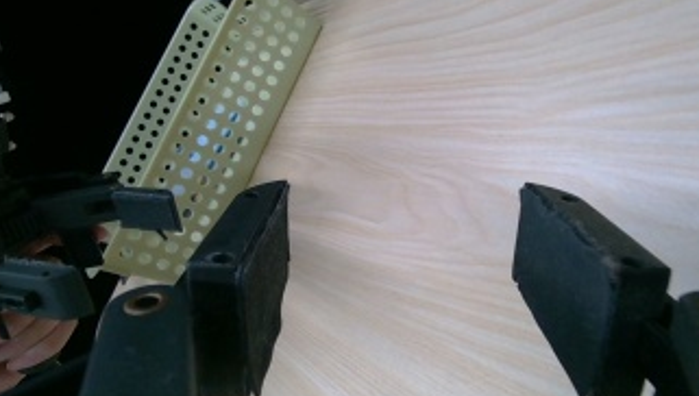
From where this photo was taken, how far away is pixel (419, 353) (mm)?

205 mm

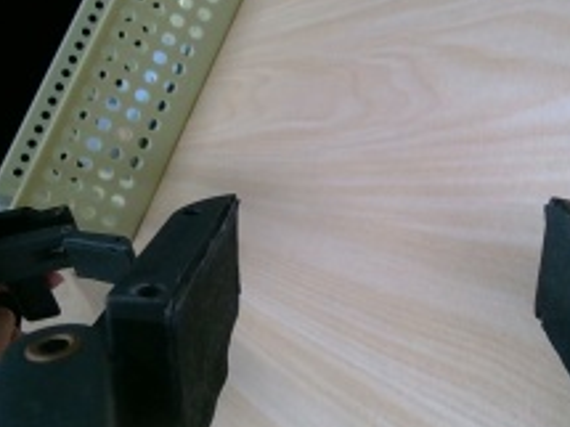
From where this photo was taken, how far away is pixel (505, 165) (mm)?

165 mm

